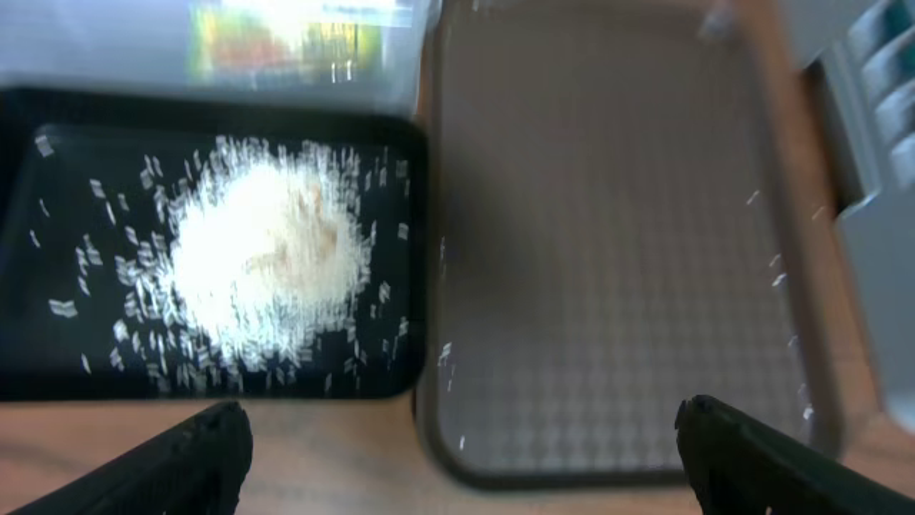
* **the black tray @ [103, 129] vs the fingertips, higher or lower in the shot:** higher
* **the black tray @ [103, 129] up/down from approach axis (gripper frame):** 1.4cm up
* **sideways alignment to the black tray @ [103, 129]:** 24.2cm left
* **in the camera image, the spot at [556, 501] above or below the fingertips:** below
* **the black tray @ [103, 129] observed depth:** 31.1cm
